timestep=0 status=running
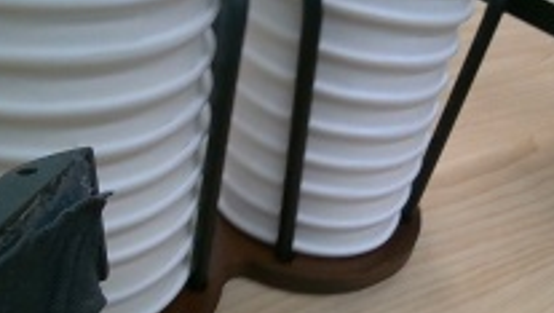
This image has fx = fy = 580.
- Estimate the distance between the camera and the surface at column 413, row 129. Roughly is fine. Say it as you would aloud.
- twenty-one centimetres
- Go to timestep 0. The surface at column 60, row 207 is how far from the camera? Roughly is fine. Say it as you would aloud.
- eight centimetres
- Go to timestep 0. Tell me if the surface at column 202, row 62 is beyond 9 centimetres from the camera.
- yes
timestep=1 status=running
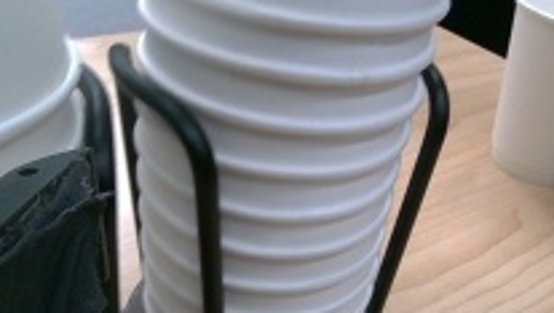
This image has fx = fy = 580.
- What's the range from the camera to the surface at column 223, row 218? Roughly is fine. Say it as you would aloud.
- sixteen centimetres
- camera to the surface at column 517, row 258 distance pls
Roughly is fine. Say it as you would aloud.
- thirty-one centimetres
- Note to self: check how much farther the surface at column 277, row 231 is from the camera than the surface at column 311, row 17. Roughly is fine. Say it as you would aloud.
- three centimetres
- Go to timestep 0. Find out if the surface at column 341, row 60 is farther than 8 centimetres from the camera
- yes
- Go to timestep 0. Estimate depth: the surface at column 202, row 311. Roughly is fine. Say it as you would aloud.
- twenty-one centimetres
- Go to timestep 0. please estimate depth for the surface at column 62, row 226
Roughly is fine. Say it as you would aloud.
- eight centimetres
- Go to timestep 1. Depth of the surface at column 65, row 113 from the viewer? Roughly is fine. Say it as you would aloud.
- thirteen centimetres
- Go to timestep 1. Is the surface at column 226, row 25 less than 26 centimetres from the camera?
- yes
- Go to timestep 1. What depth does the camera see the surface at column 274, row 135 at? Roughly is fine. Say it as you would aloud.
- fifteen centimetres
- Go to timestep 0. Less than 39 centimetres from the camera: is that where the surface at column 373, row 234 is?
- yes
